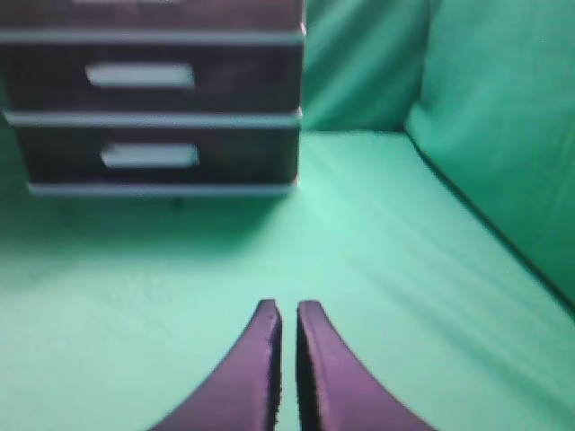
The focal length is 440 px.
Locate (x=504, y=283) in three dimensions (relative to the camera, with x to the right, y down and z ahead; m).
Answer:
(0.203, 0.080, 0.420)

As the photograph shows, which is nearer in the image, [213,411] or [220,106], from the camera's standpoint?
[213,411]

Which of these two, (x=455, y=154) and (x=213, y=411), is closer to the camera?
(x=213, y=411)

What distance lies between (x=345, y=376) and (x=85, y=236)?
1.500 feet

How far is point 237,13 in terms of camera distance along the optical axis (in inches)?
17.58

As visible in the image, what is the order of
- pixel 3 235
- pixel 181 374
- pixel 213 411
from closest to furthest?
pixel 213 411 < pixel 181 374 < pixel 3 235

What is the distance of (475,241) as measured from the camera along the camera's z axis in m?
0.479

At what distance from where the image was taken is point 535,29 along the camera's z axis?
437 mm

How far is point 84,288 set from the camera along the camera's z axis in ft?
1.342

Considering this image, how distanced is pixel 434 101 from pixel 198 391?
2.221ft

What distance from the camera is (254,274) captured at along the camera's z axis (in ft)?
1.399

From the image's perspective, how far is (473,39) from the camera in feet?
1.824

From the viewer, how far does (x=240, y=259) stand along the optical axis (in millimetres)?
445

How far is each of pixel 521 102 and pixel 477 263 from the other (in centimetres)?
17.4

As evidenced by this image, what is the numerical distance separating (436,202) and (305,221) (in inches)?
6.59

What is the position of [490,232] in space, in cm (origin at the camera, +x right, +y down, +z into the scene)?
(22.5, 3.7, 49.6)

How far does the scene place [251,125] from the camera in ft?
1.666

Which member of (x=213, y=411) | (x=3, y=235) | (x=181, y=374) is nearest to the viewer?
(x=213, y=411)

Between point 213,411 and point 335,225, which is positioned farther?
point 335,225

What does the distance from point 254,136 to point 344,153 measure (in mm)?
191

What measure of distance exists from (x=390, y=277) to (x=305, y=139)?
13.24 inches

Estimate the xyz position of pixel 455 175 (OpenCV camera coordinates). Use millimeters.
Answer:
(224, -32, 600)

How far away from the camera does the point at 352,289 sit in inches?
16.10
